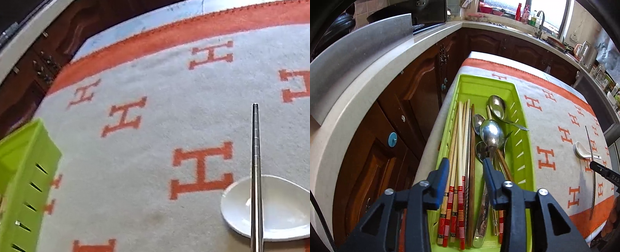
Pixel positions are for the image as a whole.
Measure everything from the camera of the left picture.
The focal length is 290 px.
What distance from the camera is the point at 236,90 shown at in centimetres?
24.4

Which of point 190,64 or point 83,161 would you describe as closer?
point 83,161

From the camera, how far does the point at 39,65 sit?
0.630 meters

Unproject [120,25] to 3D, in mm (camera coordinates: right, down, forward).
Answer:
(-77, -194, 536)

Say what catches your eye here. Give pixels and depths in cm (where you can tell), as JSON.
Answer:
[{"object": "blanket-covered table", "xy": [157, 114], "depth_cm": 27.2}, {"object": "white spoon", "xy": [289, 214], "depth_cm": 14.0}, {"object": "metal chopstick", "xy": [255, 171]}]

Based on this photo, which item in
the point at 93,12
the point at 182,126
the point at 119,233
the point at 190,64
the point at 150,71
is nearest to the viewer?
the point at 119,233

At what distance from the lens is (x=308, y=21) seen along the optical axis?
28.3cm

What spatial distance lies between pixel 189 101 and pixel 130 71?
0.125 meters

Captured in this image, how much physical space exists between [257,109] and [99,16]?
791mm

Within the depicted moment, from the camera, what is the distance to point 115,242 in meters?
0.198

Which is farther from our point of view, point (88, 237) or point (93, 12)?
point (93, 12)

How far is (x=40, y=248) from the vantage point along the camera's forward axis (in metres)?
0.240

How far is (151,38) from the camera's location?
405 mm

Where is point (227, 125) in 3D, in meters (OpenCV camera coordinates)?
(0.056, 0.000, 0.220)

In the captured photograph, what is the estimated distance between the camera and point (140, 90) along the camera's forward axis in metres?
0.316

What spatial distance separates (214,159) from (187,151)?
0.025 meters

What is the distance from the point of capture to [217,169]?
196 millimetres

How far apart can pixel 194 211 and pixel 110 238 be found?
6.9 centimetres
